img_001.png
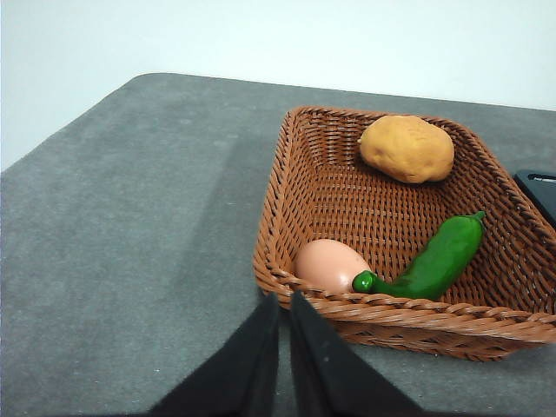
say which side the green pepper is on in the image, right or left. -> Right.
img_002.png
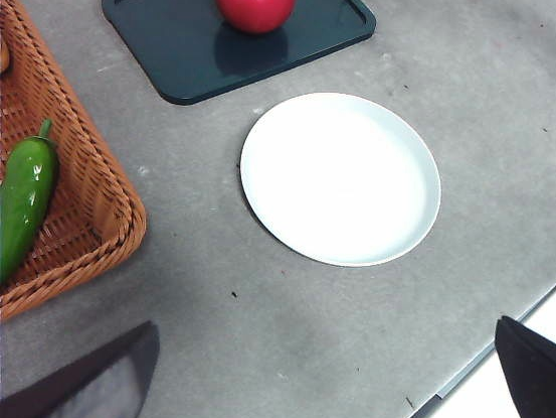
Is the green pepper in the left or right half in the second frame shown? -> Left.
